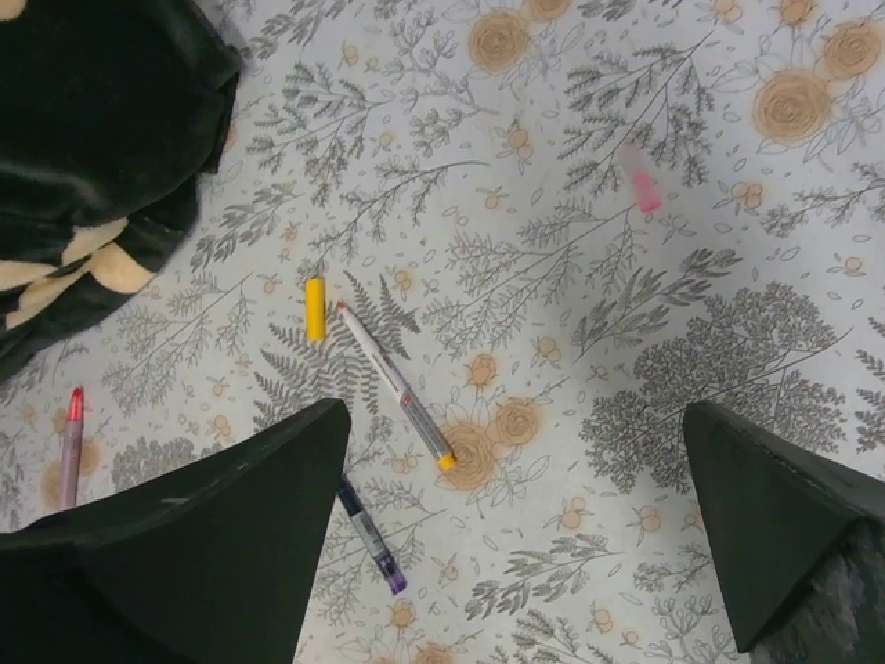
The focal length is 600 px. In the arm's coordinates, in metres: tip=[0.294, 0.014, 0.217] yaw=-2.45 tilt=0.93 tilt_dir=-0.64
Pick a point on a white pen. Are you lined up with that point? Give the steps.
White pen: at (394, 385)
Spot straight below the gripper: (630, 375)
Error right in the image ≈ -0.150 m
Error up in the image ≈ -0.007 m
Image right, in the arm's axes = (cos(yaw), sin(yaw)) = (cos(-2.45), sin(-2.45)) = (-0.770, -0.638)
Image up, in the arm's axes = (-sin(yaw), cos(yaw)) = (0.638, -0.770)
Move = error right × image right + error up × image up = -0.150 × (-0.770, -0.638) + (-0.007) × (0.638, -0.770) = (0.111, 0.101) m
New position = tip + move = (0.294, 0.014) + (0.111, 0.101) = (0.405, 0.115) m
Length of the move = √(0.111² + 0.101²) = 0.150 m
Lined up (within 0.02 m)? 0.150 ≥ 0.02, so no
